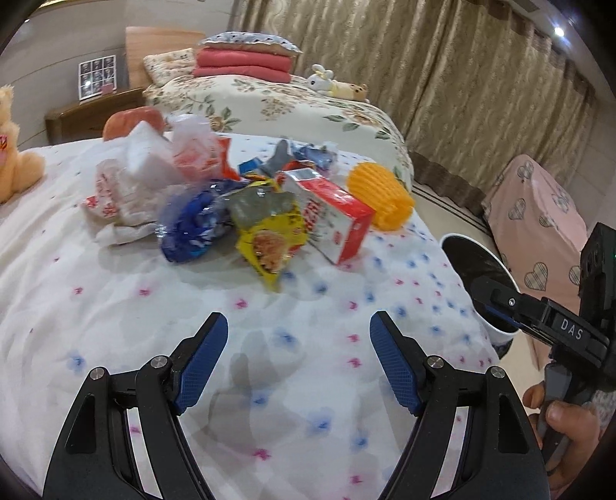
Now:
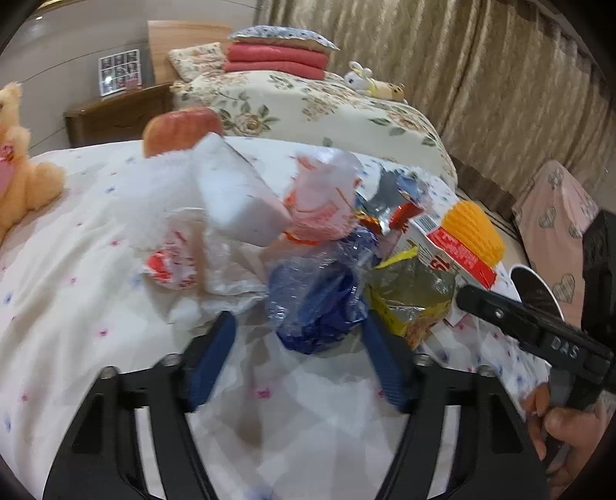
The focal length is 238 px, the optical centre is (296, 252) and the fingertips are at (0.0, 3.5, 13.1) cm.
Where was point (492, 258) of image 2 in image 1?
[394, 209]
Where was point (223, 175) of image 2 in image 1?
[140, 145]
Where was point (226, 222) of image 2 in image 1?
[134, 173]
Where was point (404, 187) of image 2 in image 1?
[309, 156]
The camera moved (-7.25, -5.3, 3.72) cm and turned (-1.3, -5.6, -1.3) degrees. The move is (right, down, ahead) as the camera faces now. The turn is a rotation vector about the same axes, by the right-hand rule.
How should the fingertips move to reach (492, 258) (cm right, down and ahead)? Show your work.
In image 1: (394, 209)
Lens distortion: too large to triangulate
Depth ~ 17.6 cm
Right of the camera ~ 19.5 cm
Down from the camera ~ 0.6 cm
Offset = (right, down, depth) - fingertips = (19.5, 0.6, 17.6) - (0.0, 3.5, 13.1) = (19.5, -2.9, 4.5) cm
Would the fingertips close on that exact spot? no
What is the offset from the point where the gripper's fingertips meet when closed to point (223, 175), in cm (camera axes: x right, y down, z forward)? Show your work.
In image 1: (140, 145)
Lens distortion: too large to triangulate
Depth ~ 12.3 cm
Right of the camera ~ -4.1 cm
Down from the camera ~ -4.3 cm
Offset = (right, down, depth) - fingertips = (-4.1, -4.3, 12.3) - (0.0, 3.5, 13.1) = (-4.1, -7.8, -0.8) cm
Would the fingertips close on that exact spot? no
